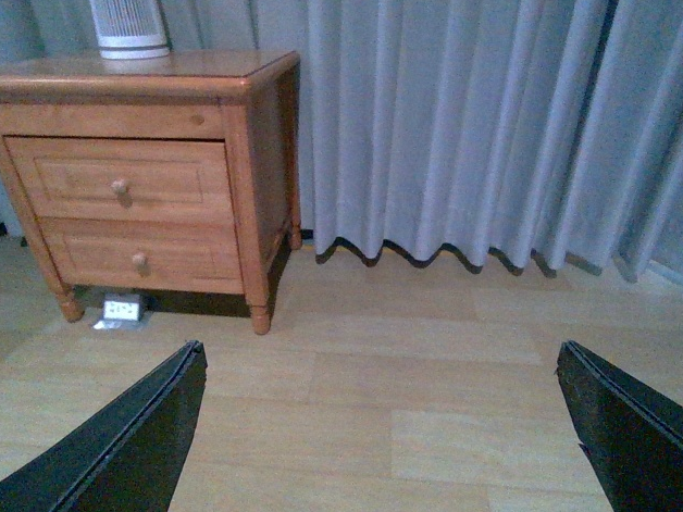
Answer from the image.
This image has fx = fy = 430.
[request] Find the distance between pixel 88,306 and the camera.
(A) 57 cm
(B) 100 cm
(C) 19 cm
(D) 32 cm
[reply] B
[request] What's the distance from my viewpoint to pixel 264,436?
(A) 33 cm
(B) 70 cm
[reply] B
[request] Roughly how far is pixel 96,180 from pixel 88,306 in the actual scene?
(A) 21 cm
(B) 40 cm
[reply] B
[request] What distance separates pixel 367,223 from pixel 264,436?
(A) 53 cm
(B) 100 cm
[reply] A
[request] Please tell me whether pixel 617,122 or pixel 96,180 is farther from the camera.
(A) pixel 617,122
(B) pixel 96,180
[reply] A
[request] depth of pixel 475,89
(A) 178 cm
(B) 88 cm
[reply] B
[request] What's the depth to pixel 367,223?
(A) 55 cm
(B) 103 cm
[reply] B
